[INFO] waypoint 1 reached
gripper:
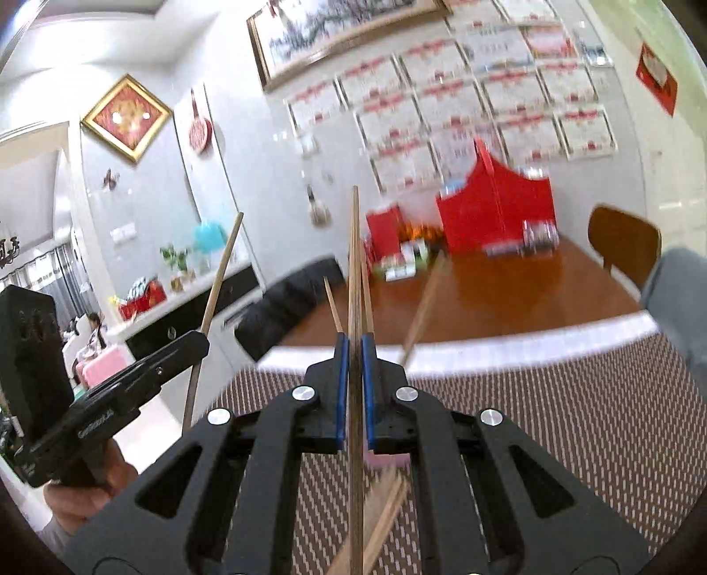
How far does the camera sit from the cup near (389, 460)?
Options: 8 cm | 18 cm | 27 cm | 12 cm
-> 27 cm
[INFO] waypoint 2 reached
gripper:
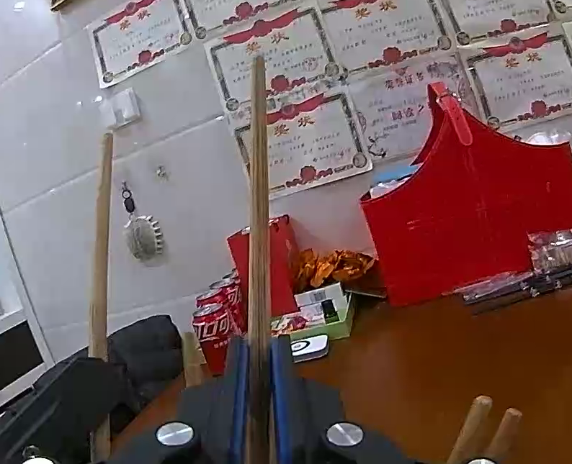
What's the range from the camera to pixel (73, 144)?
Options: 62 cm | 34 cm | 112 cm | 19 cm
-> 112 cm
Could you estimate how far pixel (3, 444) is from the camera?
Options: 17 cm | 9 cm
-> 9 cm
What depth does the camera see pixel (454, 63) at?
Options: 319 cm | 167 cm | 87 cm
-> 87 cm
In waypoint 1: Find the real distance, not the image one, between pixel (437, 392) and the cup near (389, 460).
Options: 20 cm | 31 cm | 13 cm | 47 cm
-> 13 cm
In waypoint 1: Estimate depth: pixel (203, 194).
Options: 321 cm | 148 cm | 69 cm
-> 148 cm
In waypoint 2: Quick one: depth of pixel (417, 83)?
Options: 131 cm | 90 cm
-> 90 cm
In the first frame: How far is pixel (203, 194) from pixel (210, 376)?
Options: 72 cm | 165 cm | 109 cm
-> 109 cm
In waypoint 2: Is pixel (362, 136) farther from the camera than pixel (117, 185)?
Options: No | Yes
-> No
